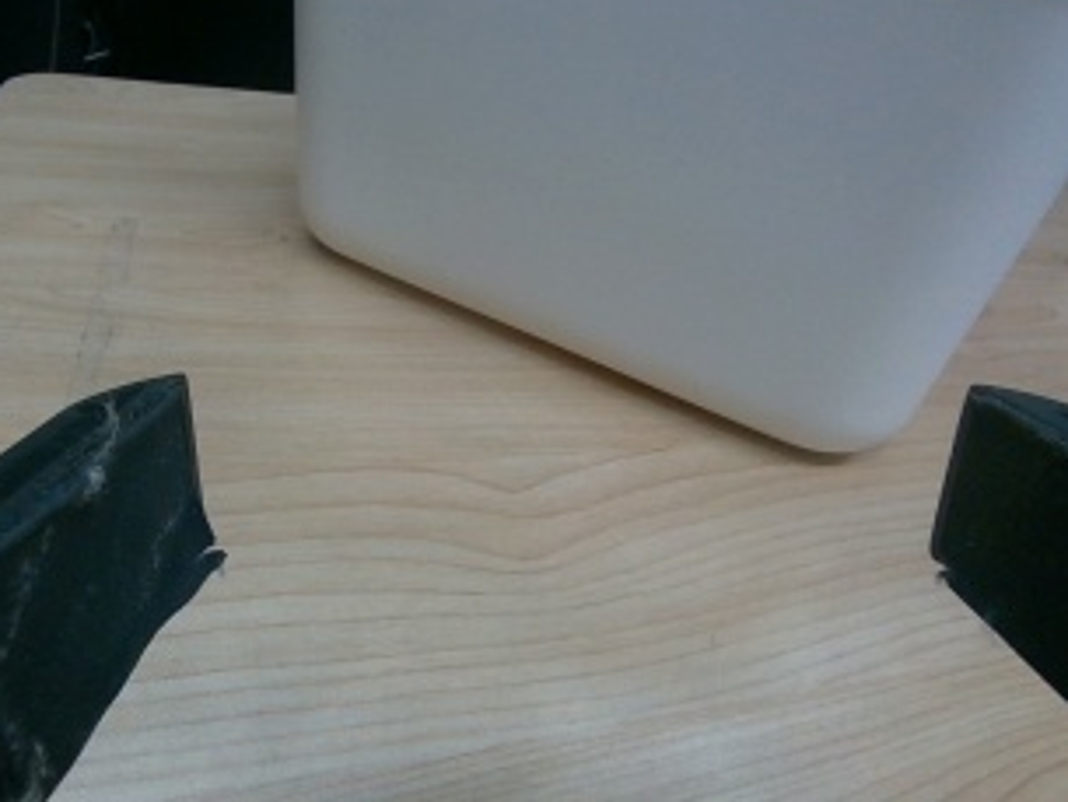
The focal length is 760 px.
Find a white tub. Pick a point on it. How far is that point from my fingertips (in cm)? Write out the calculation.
Where the fingertips would meet: at (562, 433), depth ≈ 11.4 cm
White tub: at (716, 162), depth ≈ 21.4 cm
Forward = object depth - fingertip depth = 21.4 - 11.4 = 10.0 cm
Right of the fingertips ≈ 5.2 cm
Down from the fingertips ≈ -6.9 cm
Straight-line distance = √(forward² + right² + down²) = √(10.0² + 5.2² + (-6.9)²) = 13.2 cm
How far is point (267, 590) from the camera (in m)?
0.18
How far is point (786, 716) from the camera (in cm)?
17.2
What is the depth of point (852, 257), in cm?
20.9
